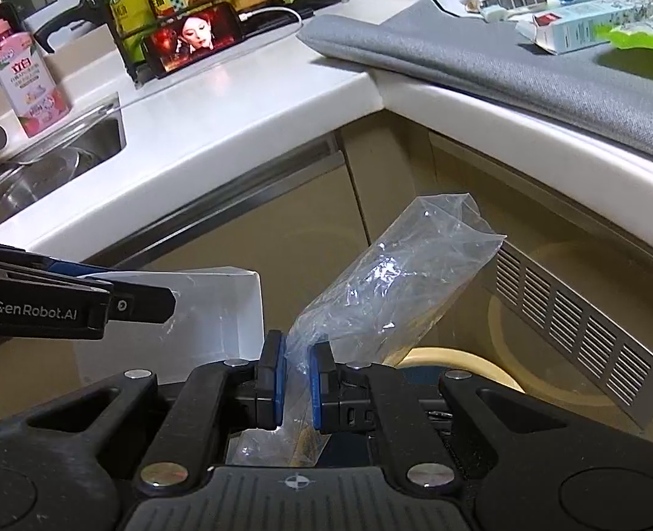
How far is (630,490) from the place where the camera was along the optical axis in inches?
1.91

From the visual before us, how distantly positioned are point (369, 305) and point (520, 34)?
359 mm

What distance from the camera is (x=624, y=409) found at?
11.98 inches

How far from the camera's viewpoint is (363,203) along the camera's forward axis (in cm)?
47.1

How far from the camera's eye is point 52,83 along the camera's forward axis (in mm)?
688

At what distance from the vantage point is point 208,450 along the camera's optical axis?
6.5 centimetres

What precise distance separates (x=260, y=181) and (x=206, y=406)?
34.2 centimetres

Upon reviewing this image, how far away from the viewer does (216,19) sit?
2.128 feet

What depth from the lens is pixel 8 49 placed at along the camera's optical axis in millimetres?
587

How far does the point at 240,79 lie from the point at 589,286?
16.60 inches

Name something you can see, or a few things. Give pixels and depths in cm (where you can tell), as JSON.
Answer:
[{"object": "lit phone", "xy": [198, 37], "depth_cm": 64.8}, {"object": "crumpled clear plastic bag", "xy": [394, 280]}, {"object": "cream-rimmed bin", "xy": [459, 365]}, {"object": "sink", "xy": [60, 159], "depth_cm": 56.1}]

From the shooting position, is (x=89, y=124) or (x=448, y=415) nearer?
(x=448, y=415)

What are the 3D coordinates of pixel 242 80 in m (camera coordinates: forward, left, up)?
(0.487, 0.095, 0.213)

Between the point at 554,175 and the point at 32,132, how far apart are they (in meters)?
0.838

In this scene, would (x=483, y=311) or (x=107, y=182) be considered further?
(x=483, y=311)

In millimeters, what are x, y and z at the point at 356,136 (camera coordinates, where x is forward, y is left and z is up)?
(425, -30, 124)

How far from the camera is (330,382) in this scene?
0.103 m

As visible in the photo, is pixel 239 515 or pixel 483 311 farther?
pixel 483 311
